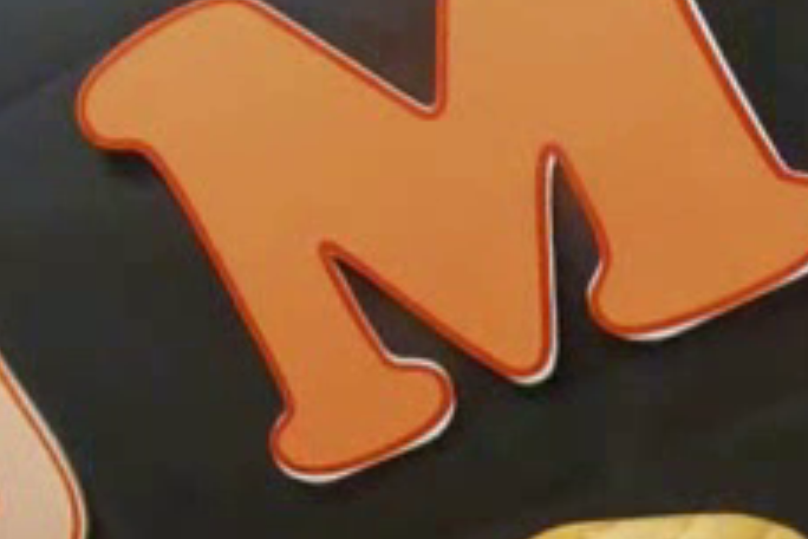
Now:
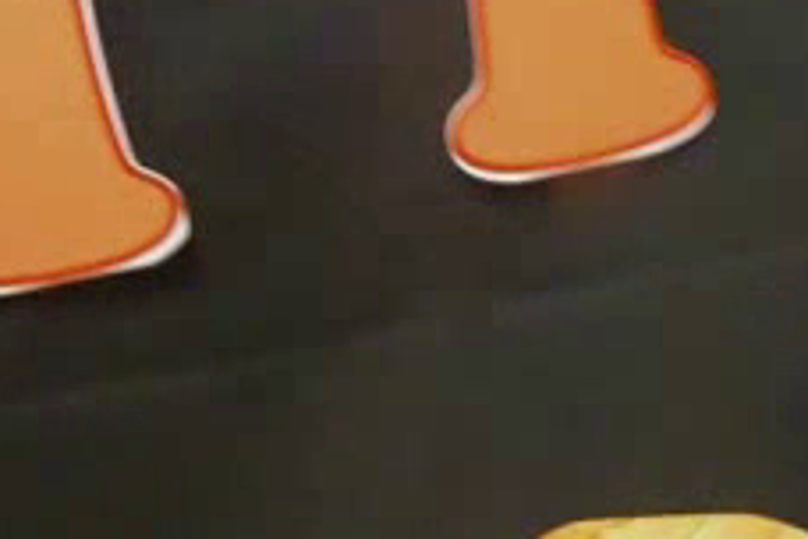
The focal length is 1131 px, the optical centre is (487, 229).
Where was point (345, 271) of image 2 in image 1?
out of view
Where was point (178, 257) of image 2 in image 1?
out of view
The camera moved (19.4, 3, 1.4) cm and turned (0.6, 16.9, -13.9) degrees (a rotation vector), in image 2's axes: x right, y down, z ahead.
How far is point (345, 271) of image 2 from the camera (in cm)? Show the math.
In image 1: out of view, so can't triangulate
Estimated depth ≈ 65.0 cm
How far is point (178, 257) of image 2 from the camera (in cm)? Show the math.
In image 1: out of view, so can't triangulate
Estimated depth ≈ 62.9 cm
